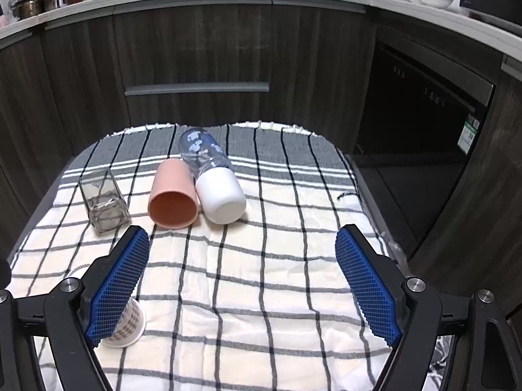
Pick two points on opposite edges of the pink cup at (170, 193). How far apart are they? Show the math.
True size ≈ 6.6 cm
Edges: (150, 193), (196, 193)
Size in pixels = 196 − 150 = 46 px
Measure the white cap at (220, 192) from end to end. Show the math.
True size ≈ 8.5 cm
Edges: (212, 168), (231, 222)
Size in pixels = √((231 − 212)² + (222 − 168)²) = 57 px
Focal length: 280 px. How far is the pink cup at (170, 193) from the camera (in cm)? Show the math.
Depth = focal length × true size / size in pixels = 280 × 6.6 / 46 = 40.2 cm
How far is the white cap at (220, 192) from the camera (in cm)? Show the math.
Depth = focal length × true size / size in pixels = 280 × 8.5 / 57 = 41.8 cm
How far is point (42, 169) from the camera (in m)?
0.97
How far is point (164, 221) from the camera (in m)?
0.40
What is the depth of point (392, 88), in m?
0.81
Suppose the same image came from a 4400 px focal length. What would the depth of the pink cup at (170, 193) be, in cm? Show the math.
Depth = focal length × true size / size in pixels = 4400 × 6.6 / 46 = 631.3 cm
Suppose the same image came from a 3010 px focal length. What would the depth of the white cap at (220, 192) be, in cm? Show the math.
Depth = focal length × true size / size in pixels = 3010 × 8.5 / 57 = 448.9 cm
